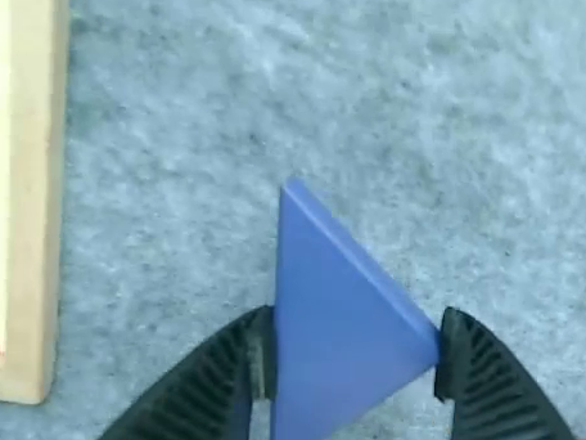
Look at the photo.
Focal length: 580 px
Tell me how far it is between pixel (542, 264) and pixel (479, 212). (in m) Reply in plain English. The distance from pixel (542, 264) to pixel (479, 212) is 0.022 m.
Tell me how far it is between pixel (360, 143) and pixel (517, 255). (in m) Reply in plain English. The distance from pixel (360, 143) to pixel (517, 255) is 0.051 m.
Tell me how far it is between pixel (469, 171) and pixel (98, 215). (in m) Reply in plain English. The distance from pixel (469, 171) to pixel (98, 215) is 0.097 m.
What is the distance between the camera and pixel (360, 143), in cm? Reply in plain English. In this image, the depth of pixel (360, 143) is roughly 14.5 cm.
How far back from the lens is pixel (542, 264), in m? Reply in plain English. Pixel (542, 264) is at a depth of 0.148 m.
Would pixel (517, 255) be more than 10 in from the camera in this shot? no
